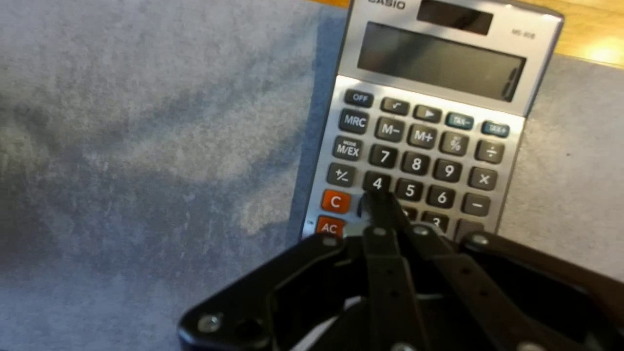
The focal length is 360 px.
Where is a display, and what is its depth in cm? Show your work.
Position in the image: (415, 56)
Opposite edges: (362, 44), (518, 80)
Apparent span = √((518 − 362)² + (80 − 44)²) = 160 px
Real span ≈ 8.2 cm
Depth = focal length × real span / apparent span = 360 × 8.2 / 160 = 18.4 cm
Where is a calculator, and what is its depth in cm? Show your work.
Position in the image: (442, 61)
Opposite edges: (330, 101), (519, 143)
Apparent span = √((519 − 330)² + (143 − 101)²) = 194 px
Real span ≈ 10.1 cm
Depth = focal length × real span / apparent span = 360 × 10.1 / 194 = 18.7 cm
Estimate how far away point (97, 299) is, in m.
0.199
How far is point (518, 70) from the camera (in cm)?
18.2
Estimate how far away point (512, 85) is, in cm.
18.3
